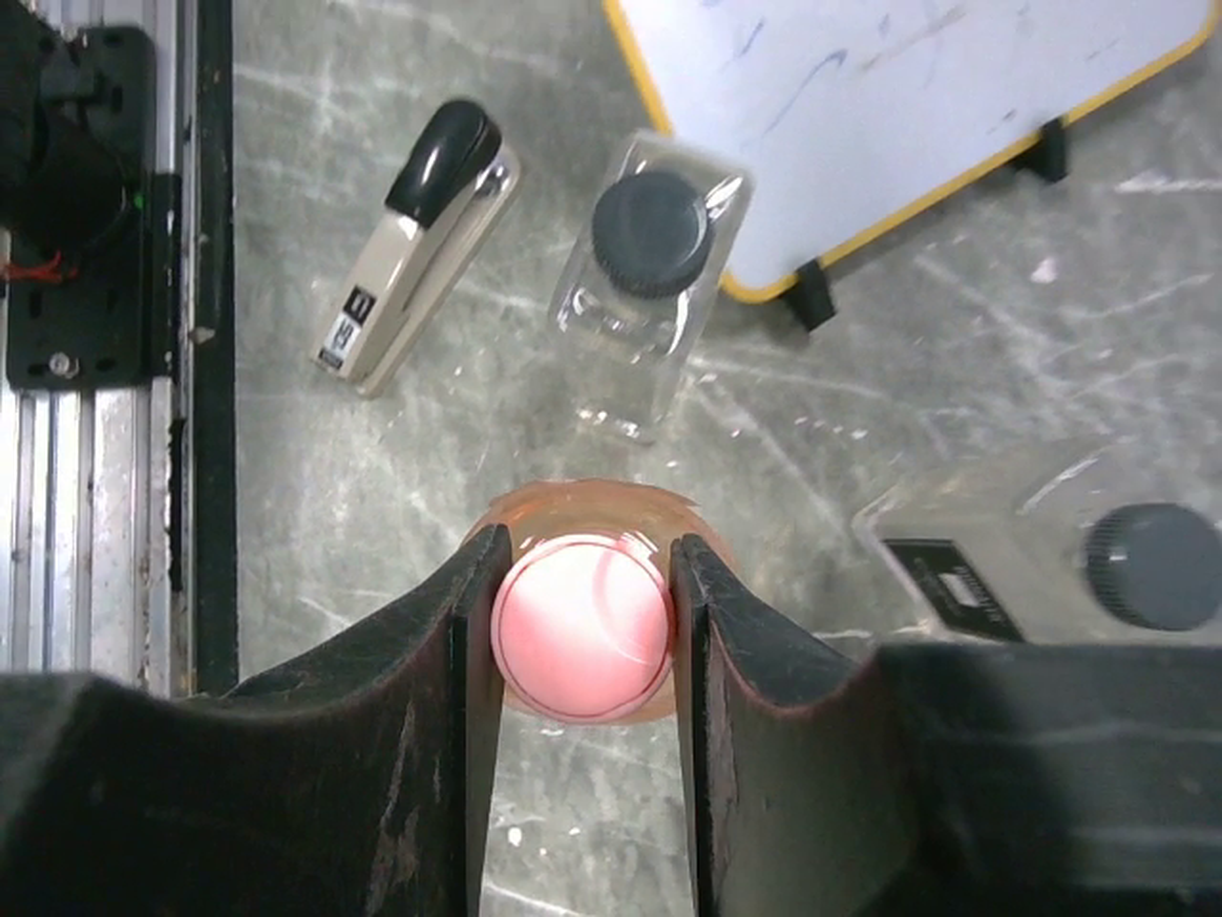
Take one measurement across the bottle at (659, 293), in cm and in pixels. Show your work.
True size ≈ 4.6 cm
Edges: (572, 256), (707, 314)
Size in pixels = √((707 - 572)² + (314 - 256)²) = 147 px
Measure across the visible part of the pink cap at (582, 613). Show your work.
True size ≈ 3.0 cm
Edges: (582, 535), (582, 721)
Size in pixels = 721 - 535 = 186 px
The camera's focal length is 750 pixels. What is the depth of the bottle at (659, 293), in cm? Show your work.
Distance = focal length · true size / size in pixels = 750 · 4.6 / 147 = 23.5 cm
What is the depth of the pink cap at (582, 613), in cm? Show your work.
Distance = focal length · true size / size in pixels = 750 · 3.0 / 186 = 12.1 cm
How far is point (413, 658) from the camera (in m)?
0.08
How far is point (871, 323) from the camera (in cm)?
39.6
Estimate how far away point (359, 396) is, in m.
0.39
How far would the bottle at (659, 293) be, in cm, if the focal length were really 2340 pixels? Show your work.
Distance = focal length · true size / size in pixels = 2340 · 4.6 / 147 = 73.2 cm
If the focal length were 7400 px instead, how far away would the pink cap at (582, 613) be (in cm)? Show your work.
Distance = focal length · true size / size in pixels = 7400 · 3.0 / 186 = 119.4 cm
